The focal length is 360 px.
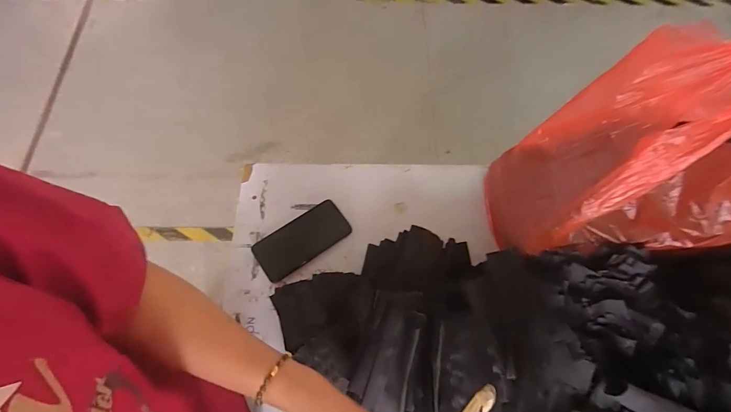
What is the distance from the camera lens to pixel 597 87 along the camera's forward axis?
461 millimetres

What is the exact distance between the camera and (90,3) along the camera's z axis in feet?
6.47

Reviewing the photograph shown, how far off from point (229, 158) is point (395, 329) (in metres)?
1.32

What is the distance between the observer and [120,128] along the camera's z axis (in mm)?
1876

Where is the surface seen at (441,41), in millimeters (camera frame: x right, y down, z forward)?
(478, -1029, 2284)

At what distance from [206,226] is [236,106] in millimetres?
894

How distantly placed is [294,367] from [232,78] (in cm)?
213.7

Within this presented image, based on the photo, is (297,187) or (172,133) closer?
(297,187)

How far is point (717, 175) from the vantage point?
0.46 meters

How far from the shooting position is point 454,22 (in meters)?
2.16

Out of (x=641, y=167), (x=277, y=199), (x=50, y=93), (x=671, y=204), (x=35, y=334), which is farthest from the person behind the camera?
(x=50, y=93)

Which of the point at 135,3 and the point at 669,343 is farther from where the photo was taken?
the point at 135,3

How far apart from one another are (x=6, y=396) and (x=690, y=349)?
66.4 centimetres

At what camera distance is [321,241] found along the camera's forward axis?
0.65m

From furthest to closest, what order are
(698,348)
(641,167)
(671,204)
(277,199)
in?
(277,199), (671,204), (698,348), (641,167)

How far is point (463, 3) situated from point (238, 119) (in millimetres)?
1426

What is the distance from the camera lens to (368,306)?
0.52 m

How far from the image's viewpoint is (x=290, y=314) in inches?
21.72

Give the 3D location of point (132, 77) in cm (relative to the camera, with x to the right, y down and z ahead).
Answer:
(-125.9, -69.3, 197.1)

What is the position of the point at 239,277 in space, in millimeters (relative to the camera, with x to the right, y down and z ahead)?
(-215, 121, 622)

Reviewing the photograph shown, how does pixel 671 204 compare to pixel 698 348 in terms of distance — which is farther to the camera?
pixel 671 204

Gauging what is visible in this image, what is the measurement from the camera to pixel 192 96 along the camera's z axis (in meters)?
2.04

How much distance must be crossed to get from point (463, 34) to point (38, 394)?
8.041 ft
